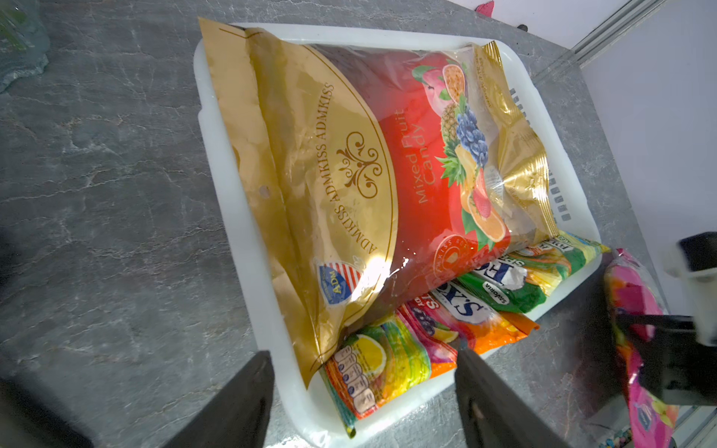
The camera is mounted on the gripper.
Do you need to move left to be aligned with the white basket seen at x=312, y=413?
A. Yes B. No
A.
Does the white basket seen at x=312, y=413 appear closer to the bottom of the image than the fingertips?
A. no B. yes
B.
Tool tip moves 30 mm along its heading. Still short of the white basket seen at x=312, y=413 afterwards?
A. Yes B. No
B.
